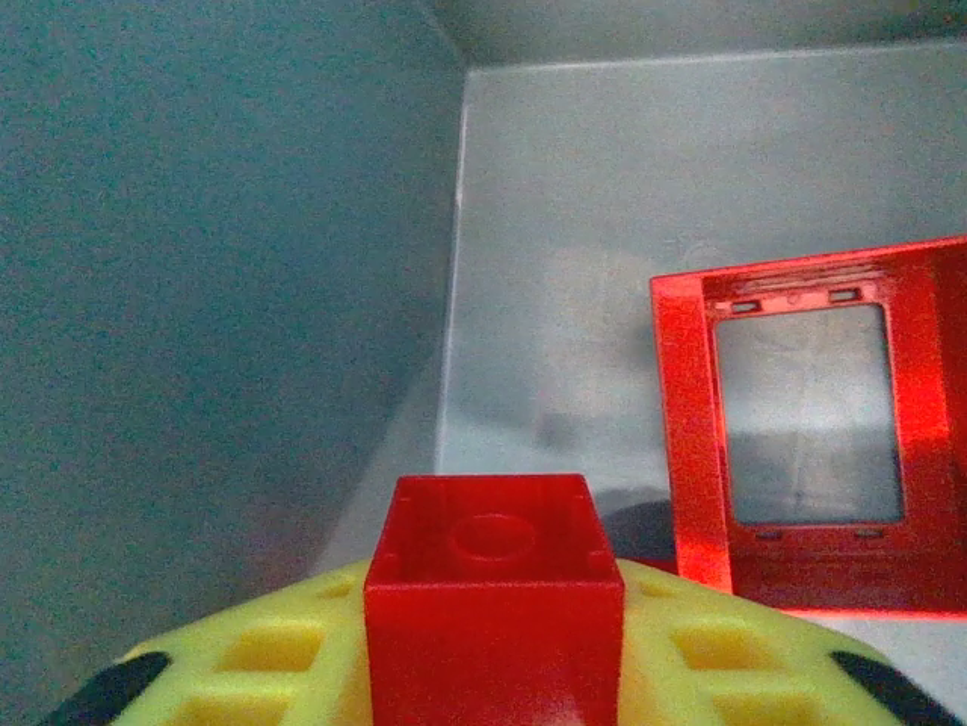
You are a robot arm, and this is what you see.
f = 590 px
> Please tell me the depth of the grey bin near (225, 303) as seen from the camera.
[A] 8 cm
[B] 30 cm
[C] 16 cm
A
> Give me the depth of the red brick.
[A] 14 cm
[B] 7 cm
B
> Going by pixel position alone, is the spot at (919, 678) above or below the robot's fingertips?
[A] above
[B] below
B
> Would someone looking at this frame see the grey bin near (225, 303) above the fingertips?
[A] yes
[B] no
A
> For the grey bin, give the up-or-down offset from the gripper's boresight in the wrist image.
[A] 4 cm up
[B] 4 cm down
A
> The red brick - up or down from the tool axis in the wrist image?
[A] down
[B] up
B
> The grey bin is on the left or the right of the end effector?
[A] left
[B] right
A
